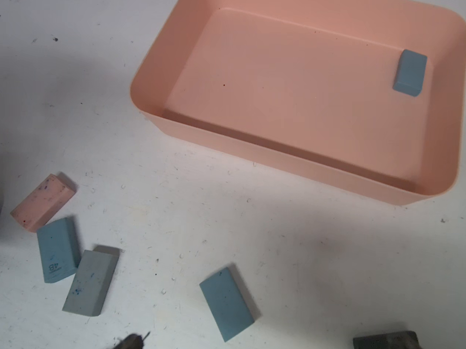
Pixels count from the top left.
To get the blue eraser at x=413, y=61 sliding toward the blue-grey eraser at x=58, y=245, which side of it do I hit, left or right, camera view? right
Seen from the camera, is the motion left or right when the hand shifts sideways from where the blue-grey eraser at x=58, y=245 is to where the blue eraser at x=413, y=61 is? right
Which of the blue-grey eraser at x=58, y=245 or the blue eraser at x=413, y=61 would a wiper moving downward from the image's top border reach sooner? the blue eraser
